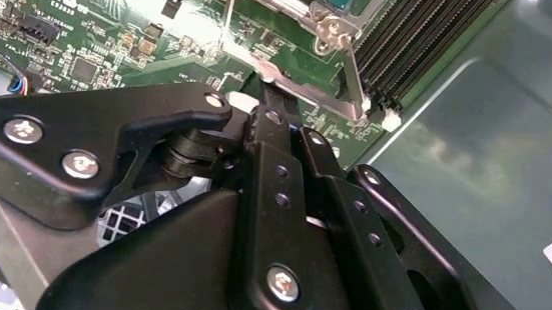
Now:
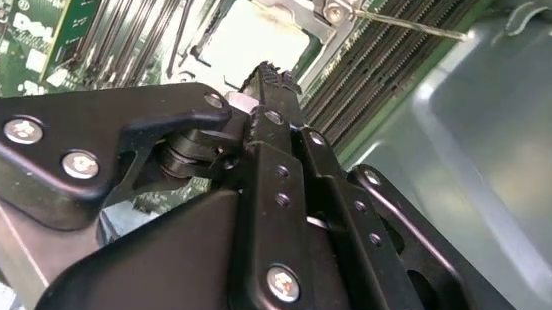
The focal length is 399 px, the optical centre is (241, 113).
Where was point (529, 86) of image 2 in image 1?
out of view
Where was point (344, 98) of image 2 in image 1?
[434, 5]
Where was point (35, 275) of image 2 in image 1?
on the gripper
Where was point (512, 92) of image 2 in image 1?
out of view
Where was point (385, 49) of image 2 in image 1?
out of view
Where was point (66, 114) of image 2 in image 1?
on the gripper
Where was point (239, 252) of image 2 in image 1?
on the gripper
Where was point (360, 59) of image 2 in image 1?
out of view
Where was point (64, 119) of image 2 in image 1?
on the gripper
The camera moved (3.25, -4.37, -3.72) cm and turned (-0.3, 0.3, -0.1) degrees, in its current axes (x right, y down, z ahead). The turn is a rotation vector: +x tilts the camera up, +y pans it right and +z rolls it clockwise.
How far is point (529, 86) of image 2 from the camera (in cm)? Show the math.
Match in image 1: out of view, so can't triangulate
Estimated depth ≈ 16.4 cm
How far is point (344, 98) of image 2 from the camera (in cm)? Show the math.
Match in image 1: (434, 5)
Lens distortion: small
Without the rotation = (434, 5) rotated by (0.3, -0.3, 0.1) degrees = (432, 3)
Disparity in y = 3 - 98 = -95 px
Pixels from centre = 3 - 113 = -110 px
Depth = (focal length · move down - pixels from centre · move ahead) / disparity = (399 · (-4.37) - (-110) · (-3.72)) / (-95) = (-1743.63 - 409.2) / (-95) = -2152.83 / (-95) = 22.7 cm
